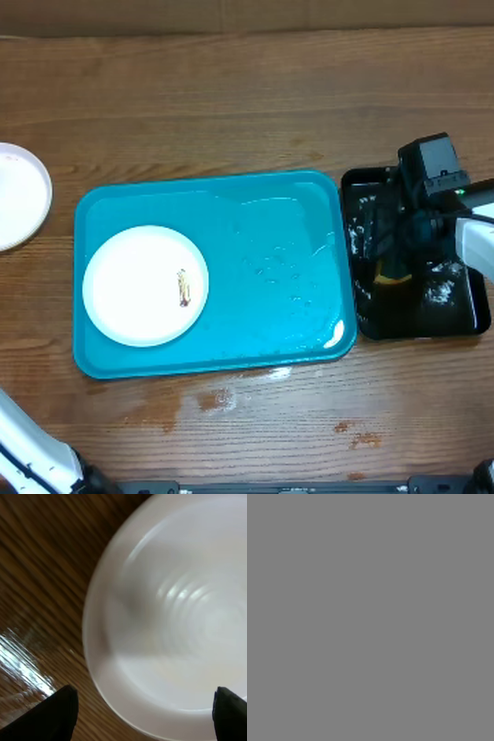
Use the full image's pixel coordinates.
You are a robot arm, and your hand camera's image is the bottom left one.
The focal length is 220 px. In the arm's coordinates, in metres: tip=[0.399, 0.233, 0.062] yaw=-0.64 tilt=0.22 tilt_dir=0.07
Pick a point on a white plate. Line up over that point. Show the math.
White plate: pixel (220, 611)
Where the gripper would land: (129, 637)
Gap right in the image ≈ 0.066 m
Gap up in the image ≈ 0.017 m
Image right, in the arm's axes = (cos(yaw), sin(yaw)) = (cos(-0.64), sin(-0.64)) = (0.802, -0.597)
Image up, in the arm's axes = (-sin(yaw), cos(yaw)) = (0.597, 0.802)
Move = gap right · image right + gap up · image up = 0.066 · (0.802, -0.597) + 0.017 · (0.597, 0.802) = (0.063, -0.026) m
New position = tip + move = (0.399, 0.233) + (0.063, -0.026) = (0.462, 0.207) m
Distance to move = √(0.063² + (-0.026)²) = 0.068 m
Lined up before the move (within 0.02 m)? 0.068 ≥ 0.02, so no
